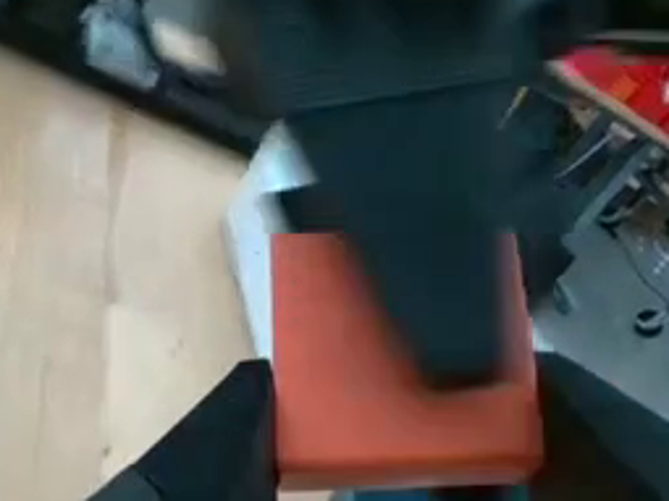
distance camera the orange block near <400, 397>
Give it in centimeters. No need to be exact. 10 centimeters
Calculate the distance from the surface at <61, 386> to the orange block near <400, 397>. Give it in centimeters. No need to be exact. 27 centimeters
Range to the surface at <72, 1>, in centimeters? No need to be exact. 52 centimeters
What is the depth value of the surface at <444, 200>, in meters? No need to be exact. 0.09 meters
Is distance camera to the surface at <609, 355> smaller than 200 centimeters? No
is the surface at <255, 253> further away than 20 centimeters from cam Yes
